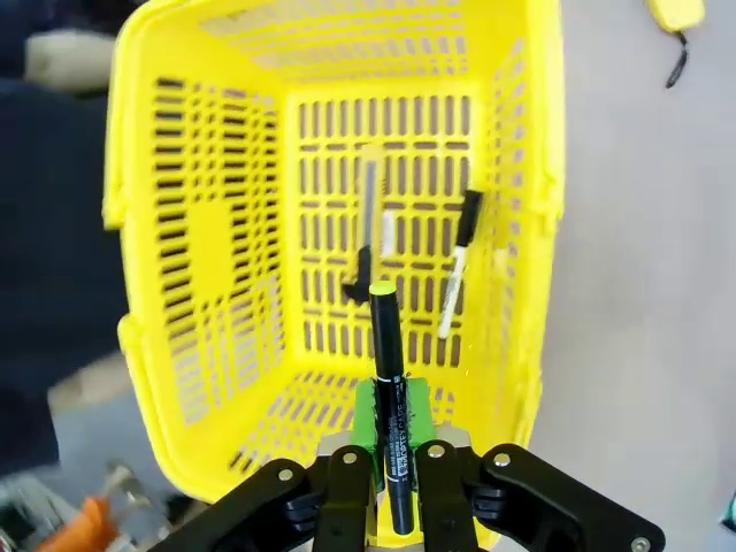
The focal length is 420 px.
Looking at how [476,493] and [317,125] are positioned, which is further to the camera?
[317,125]

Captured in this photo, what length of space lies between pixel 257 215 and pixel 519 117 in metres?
0.246

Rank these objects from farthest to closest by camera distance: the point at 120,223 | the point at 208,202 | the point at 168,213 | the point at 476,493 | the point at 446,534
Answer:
the point at 208,202, the point at 168,213, the point at 120,223, the point at 476,493, the point at 446,534

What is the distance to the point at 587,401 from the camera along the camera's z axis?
0.366m

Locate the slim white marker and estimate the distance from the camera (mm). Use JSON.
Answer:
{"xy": [455, 267], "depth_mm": 354}

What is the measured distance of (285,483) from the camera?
0.094 m

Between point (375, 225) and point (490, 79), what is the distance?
16.2cm

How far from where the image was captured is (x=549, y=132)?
15.6 centimetres

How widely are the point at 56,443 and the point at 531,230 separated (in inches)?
19.67

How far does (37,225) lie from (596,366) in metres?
0.553

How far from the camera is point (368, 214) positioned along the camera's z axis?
0.367 metres

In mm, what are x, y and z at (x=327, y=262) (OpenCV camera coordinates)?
(-38, -16, 401)

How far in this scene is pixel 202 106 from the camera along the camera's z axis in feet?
0.913

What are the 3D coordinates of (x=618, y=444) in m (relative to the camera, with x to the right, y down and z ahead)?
(0.271, 0.177, 0.365)

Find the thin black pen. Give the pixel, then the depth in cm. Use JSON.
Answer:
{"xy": [388, 404], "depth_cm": 13.2}

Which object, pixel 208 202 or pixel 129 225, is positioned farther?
pixel 208 202

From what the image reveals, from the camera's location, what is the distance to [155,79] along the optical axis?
0.230 m

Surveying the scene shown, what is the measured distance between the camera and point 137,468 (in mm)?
2046

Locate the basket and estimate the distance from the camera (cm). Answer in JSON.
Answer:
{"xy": [162, 230], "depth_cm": 26.2}

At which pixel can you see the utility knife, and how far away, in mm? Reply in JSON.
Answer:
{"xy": [365, 230], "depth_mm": 372}

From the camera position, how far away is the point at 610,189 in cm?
31.6
